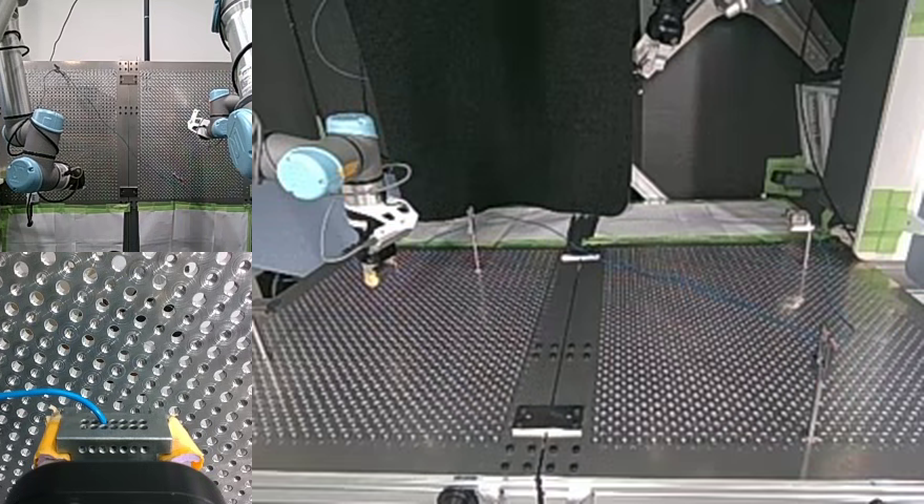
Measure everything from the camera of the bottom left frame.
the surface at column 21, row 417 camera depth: 10.4 in
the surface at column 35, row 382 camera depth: 9.7 in
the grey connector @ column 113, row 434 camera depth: 4.4 in
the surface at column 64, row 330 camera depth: 8.8 in
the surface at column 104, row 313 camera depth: 8.5 in
